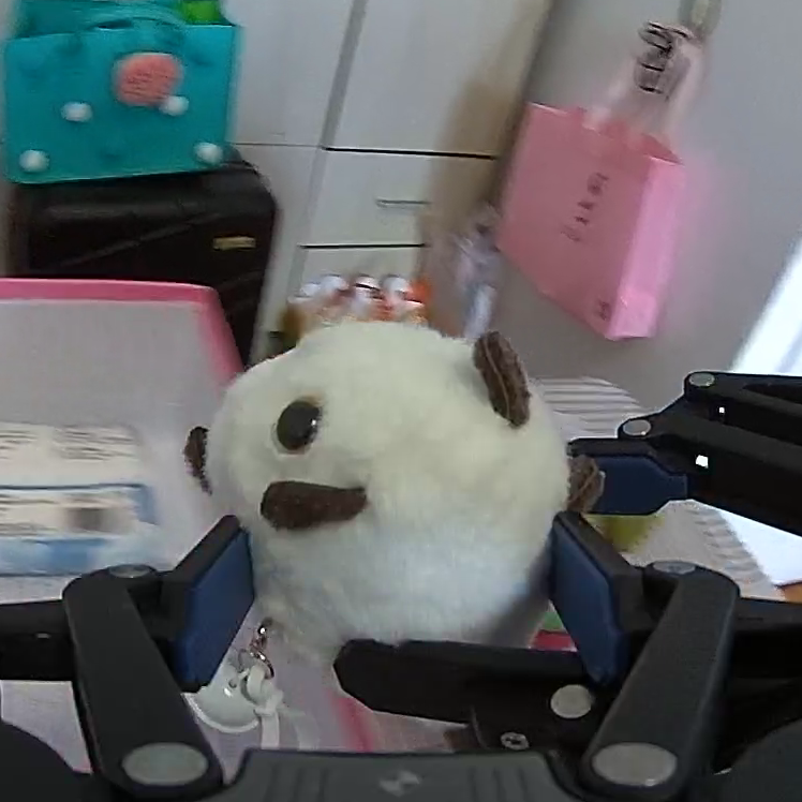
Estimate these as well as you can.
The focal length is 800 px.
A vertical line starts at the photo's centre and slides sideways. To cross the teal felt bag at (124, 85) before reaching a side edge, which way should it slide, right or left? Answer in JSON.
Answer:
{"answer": "left"}
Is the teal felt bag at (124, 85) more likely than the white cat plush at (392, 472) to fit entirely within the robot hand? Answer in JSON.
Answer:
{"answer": "no"}
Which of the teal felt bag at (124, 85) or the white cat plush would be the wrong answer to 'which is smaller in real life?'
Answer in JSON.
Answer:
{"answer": "the teal felt bag"}
